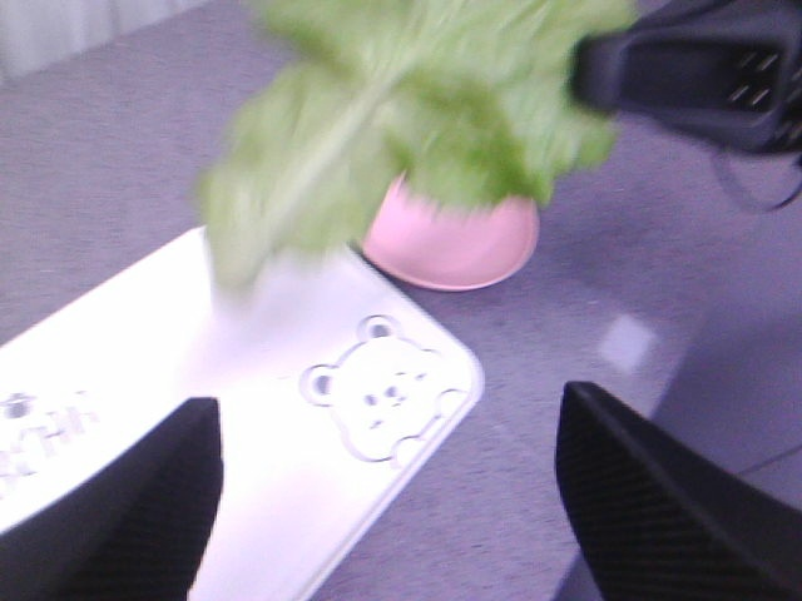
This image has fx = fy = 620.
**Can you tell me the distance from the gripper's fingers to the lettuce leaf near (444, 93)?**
126 mm

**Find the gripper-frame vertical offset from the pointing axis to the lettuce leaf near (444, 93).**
up 52 mm

